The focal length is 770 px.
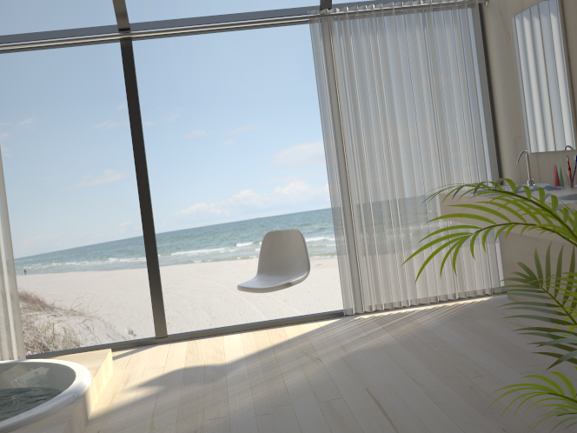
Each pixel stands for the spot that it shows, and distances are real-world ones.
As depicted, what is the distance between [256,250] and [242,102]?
118 inches

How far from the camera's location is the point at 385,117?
204 inches

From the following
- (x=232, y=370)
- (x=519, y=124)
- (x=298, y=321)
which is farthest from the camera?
(x=298, y=321)

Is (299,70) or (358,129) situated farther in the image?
(299,70)

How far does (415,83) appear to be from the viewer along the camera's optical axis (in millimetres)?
5240

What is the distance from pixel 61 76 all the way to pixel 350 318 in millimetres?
11131

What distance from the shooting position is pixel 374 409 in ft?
11.0

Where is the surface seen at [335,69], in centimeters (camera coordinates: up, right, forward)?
(100, 32, 520)

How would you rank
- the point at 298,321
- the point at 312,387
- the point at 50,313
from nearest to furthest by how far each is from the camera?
the point at 312,387 → the point at 298,321 → the point at 50,313

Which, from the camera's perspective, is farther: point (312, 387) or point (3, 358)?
point (3, 358)

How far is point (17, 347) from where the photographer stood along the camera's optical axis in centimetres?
508

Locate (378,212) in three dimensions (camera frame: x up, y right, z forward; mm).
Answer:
(28, 612, 5226)

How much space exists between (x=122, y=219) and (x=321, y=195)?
3.95 meters

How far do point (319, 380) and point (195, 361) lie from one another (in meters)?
1.01

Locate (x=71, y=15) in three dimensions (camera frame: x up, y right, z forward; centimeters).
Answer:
(389, -420, 1477)

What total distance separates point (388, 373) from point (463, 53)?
7.99ft

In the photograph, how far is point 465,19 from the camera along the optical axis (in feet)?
17.1

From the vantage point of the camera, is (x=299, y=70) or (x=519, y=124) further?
(x=299, y=70)

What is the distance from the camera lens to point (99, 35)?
497 centimetres

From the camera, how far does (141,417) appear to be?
3.66 m

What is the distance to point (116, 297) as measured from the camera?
49.8ft

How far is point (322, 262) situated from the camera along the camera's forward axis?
15591 millimetres

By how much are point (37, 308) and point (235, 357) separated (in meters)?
11.0
